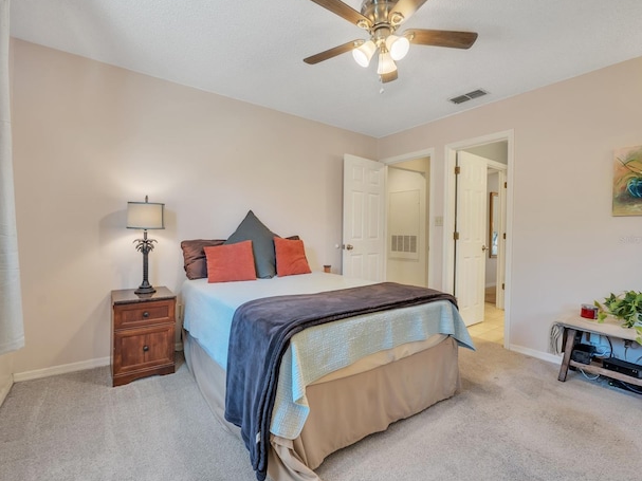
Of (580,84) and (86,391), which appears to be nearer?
(86,391)

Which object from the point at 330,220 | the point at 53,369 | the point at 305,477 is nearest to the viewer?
the point at 305,477

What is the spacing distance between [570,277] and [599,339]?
551 mm

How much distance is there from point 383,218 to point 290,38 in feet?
9.31

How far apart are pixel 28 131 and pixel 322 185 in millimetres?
2851

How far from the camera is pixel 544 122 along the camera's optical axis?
2968 mm

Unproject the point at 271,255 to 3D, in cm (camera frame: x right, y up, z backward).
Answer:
(-51, -15, -323)

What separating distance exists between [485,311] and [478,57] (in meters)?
3.63

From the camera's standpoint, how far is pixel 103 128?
2666mm

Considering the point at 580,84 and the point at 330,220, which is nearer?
the point at 580,84

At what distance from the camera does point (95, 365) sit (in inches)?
105

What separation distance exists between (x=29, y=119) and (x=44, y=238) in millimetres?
916

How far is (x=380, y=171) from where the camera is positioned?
178 inches

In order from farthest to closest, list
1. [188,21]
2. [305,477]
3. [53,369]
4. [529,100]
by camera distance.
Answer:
[529,100] → [53,369] → [188,21] → [305,477]

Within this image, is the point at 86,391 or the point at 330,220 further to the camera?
the point at 330,220

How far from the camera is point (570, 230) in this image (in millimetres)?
2823

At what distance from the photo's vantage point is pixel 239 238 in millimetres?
3202

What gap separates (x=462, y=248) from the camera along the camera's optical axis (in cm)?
393

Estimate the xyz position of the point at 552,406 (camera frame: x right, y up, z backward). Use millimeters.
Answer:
(1573, -1127, -2123)

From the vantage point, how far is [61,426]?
183 cm

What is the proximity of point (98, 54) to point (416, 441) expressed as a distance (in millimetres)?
3625

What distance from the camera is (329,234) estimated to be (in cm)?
420

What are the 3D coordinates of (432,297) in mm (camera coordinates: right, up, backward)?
(769, -395, -2157)
